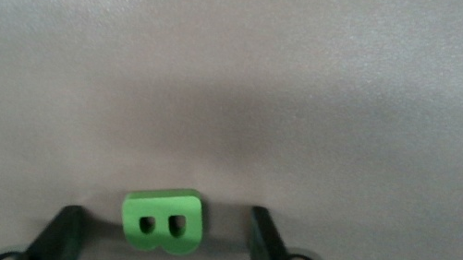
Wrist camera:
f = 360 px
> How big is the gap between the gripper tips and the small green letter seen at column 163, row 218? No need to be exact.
~3 cm
